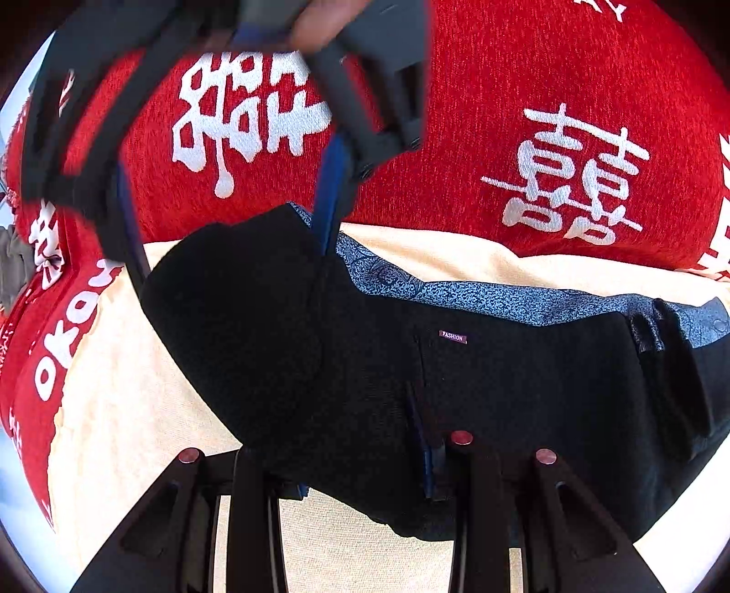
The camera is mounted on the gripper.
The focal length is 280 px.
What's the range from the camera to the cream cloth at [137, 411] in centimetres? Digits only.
17.1
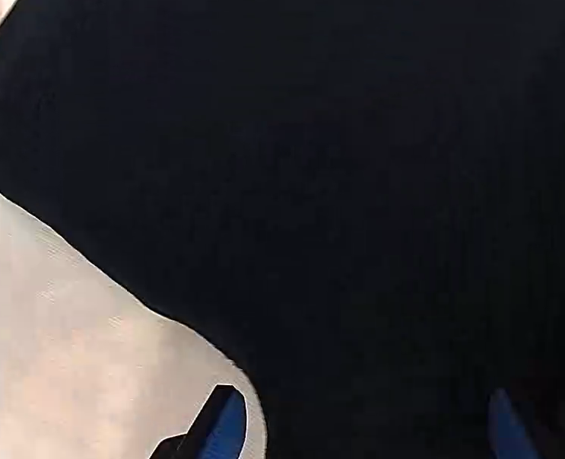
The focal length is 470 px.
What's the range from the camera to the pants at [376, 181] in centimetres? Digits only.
15.3
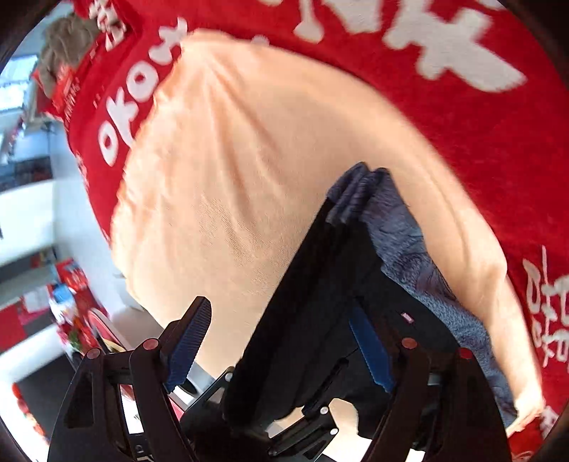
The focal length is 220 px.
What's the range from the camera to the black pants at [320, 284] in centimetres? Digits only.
18.6
